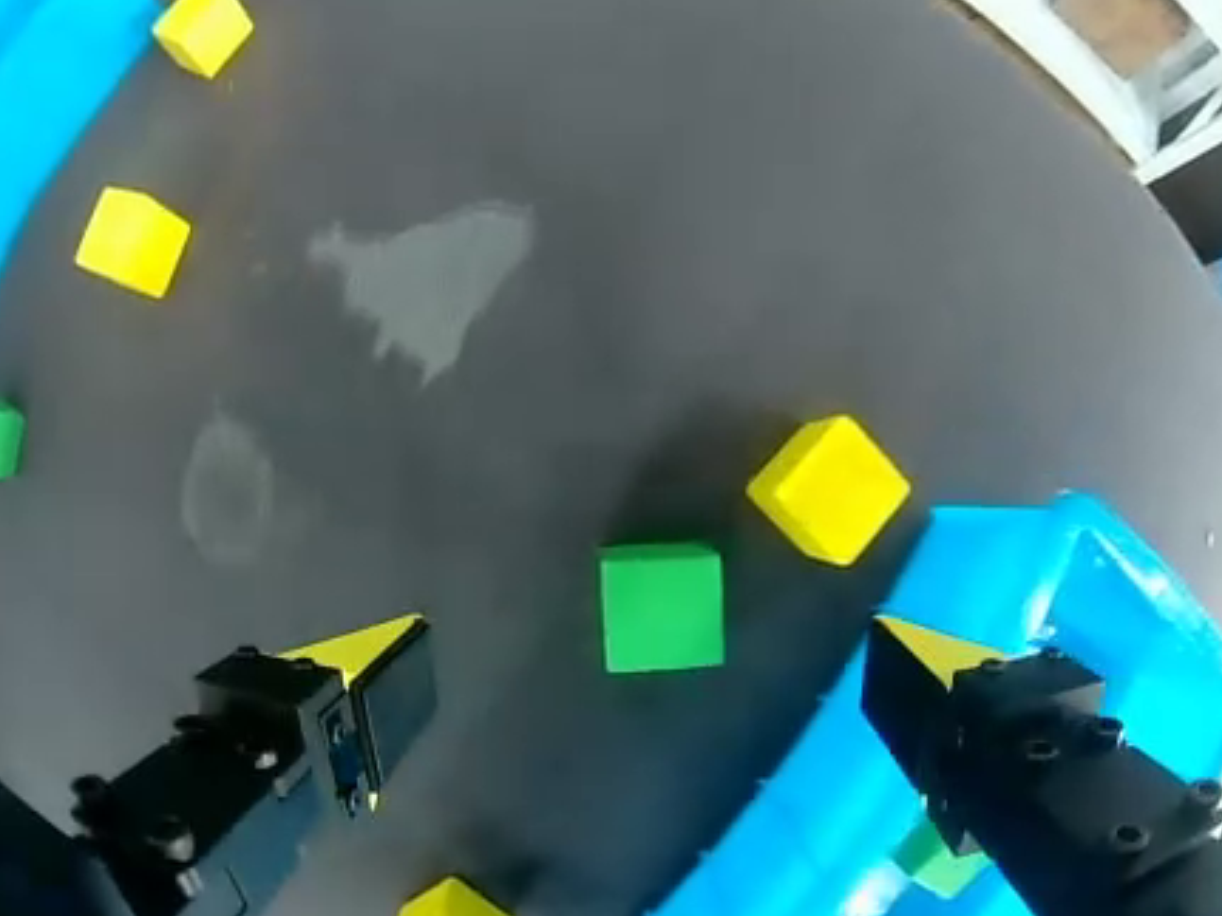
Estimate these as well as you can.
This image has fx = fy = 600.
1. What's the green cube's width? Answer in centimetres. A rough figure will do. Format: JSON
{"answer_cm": 3}
